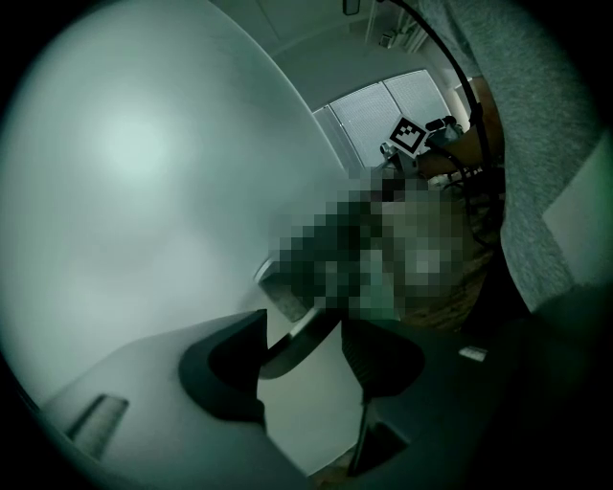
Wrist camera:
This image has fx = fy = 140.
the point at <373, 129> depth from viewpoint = 215.7 centimeters.
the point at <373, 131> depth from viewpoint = 217.1 centimeters.
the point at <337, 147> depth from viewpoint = 240.8 centimeters.
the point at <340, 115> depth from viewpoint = 215.3 centimeters.
